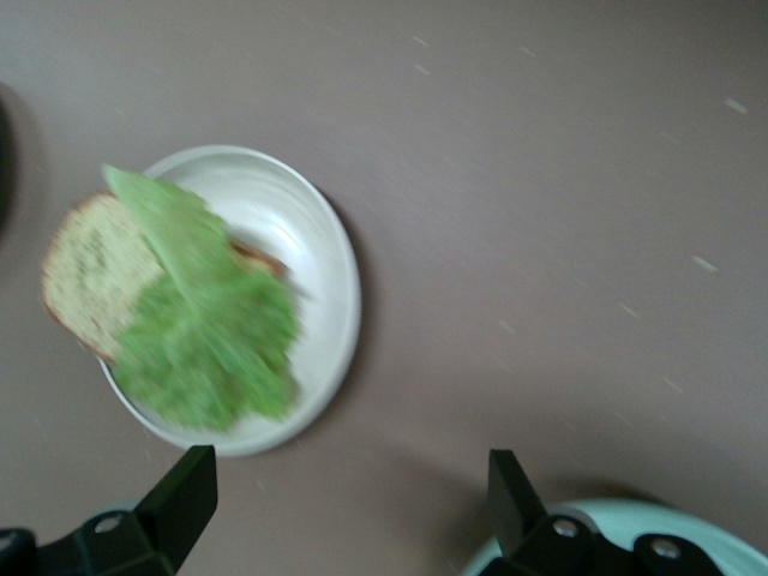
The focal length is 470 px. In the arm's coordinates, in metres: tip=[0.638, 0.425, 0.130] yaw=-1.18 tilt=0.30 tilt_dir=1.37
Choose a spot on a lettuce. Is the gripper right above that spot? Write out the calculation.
Lettuce: at (207, 341)
Going straight down, the gripper lands at: (421, 394)
Gap right in the picture ≈ -0.131 m
Gap up in the picture ≈ 0.036 m
Picture right, in the arm's axes = (cos(yaw), sin(yaw)) = (cos(-1.18), sin(-1.18)) = (0.381, -0.925)
Picture up, in the arm's axes = (-sin(yaw), cos(yaw)) = (0.925, 0.381)
Move = gap right × picture right + gap up × picture up = -0.131 × (0.381, -0.925) + 0.036 × (0.925, 0.381) = (-0.017, 0.135) m
Goal = tip + move = (0.638, 0.425) + (-0.017, 0.135) = (0.621, 0.560) m
Distance to move = √((-0.017)² + 0.135²) = 0.136 m
Lined up (within 0.02 m)? 0.136 ≥ 0.02, so no
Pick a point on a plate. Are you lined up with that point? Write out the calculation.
Plate: at (273, 210)
Going straight down, the gripper lands at: (421, 394)
Gap right in the picture ≈ -0.098 m
Gap up in the picture ≈ 0.122 m
Picture right, in the arm's axes = (cos(yaw), sin(yaw)) = (cos(-1.18), sin(-1.18)) = (0.381, -0.925)
Picture up, in the arm's axes = (-sin(yaw), cos(yaw)) = (0.925, 0.381)
Move = gap right × picture right + gap up × picture up = -0.098 × (0.381, -0.925) + 0.122 × (0.925, 0.381) = (0.076, 0.137) m
Goal = tip + move = (0.638, 0.425) + (0.076, 0.137) = (0.714, 0.562) m
Distance to move = √(0.076² + 0.137²) = 0.157 m
Lined up (within 0.02 m)? 0.157 ≥ 0.02, so no
